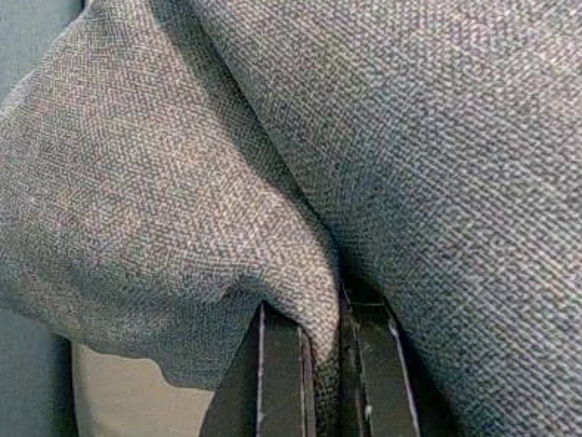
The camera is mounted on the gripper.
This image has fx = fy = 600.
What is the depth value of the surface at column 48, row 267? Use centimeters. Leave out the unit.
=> 11.4
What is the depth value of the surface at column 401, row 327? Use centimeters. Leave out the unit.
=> 8.4
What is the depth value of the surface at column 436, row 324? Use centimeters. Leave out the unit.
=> 7.6
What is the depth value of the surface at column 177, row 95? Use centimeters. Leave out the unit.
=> 11.0
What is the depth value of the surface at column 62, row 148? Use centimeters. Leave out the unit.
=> 11.6
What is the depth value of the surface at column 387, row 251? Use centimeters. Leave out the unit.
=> 8.3
